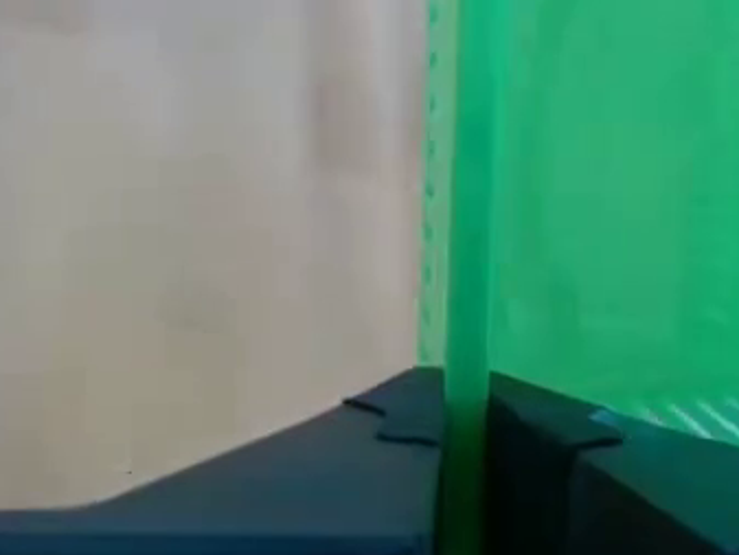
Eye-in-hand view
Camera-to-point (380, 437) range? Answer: 6.7 centimeters
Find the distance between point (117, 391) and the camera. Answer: 26.0 centimeters
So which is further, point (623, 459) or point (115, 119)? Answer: point (115, 119)
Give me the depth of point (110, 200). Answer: 26.9 centimeters
